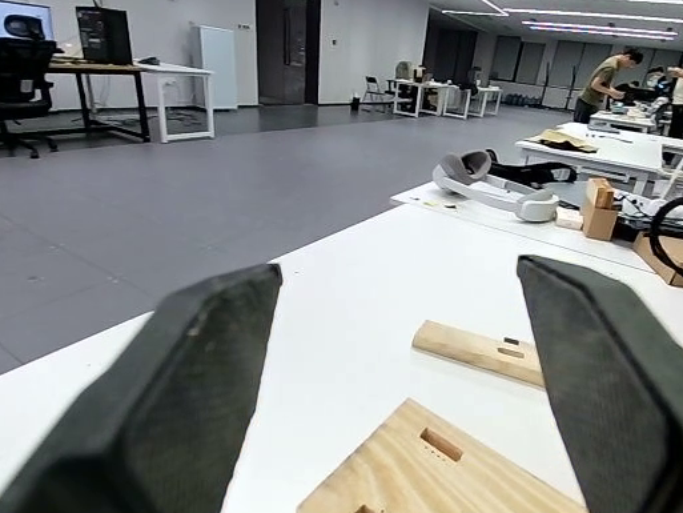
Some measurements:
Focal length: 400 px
From this vantage point, how far off is the surface at (221, 401)? (Unit: cm) Number only. 7.3
From this vantage point, how far off is the surface at (665, 343)? (Unit: cm) Number only. 5.6
From this vantage point, how far off is the surface at (105, 512)? (Unit: cm) Number only. 5.1
From this vantage point, how far off is the surface at (494, 204)? (Unit: cm) Number only. 91.9
From this vantage point, how far off is the surface at (135, 491)? (Unit: cm) Number only. 5.3
From this vantage point, how far off is the surface at (557, 501)? (Unit: cm) Number only. 25.2
What's the depth of the surface at (650, 273) in this frame? (Unit: cm) Number only. 71.0
